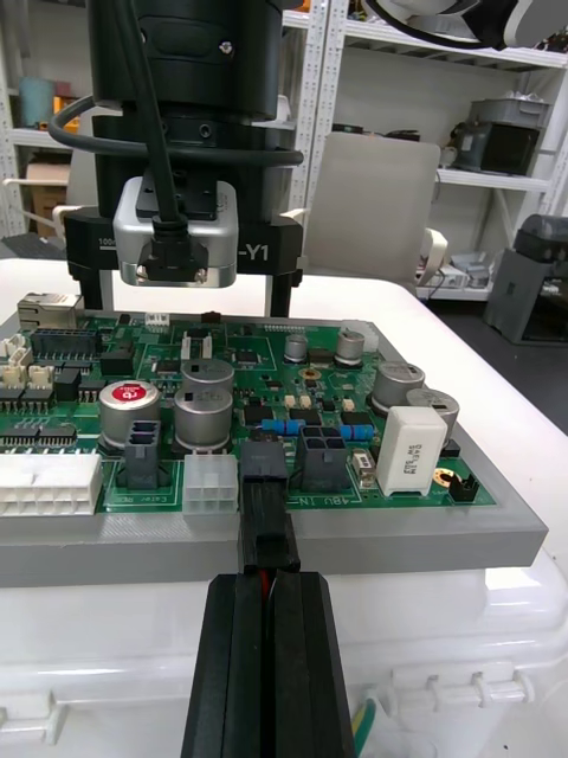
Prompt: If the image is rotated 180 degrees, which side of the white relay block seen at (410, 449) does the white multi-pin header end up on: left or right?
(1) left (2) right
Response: 2

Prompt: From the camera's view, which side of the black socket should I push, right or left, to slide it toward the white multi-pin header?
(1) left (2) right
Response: 2

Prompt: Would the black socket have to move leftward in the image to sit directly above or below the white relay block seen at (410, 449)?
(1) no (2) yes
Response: 1

